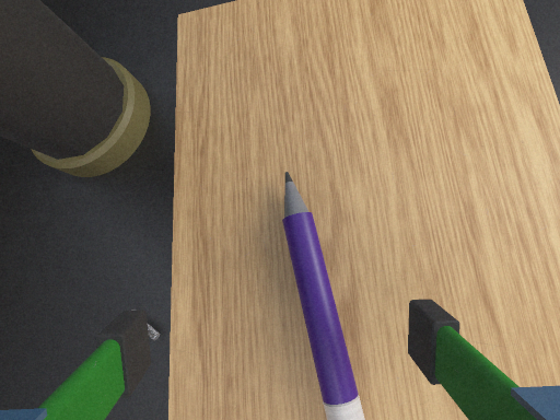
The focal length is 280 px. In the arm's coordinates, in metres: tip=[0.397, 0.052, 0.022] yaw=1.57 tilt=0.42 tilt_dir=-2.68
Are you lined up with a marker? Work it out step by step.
Marker: at (319, 311)
Spot straight below the gripper: (296, 315)
Gap right in the picture ≈ 0.014 m
Gap up in the picture ≈ 0.004 m
Picture right, in the arm's axes = (cos(yaw), sin(yaw)) = (cos(1.57), sin(1.57)) = (0.001, 1.000)
Picture up, in the arm's axes = (-sin(yaw), cos(yaw)) = (-1.000, 0.001)
Move = gap right * picture right + gap up * picture up = 0.014 * (0.001, 1.000) + 0.004 * (-1.000, 0.001) = (-0.004, 0.014) m
Target = tip + move = (0.397, 0.052) + (-0.004, 0.014) = (0.393, 0.066) m
Length of the move = sqrt((-0.004)^2 + 0.014^2) = 0.015 m
Lined up (within 0.02 m)? 0.015 < 0.02, so yes
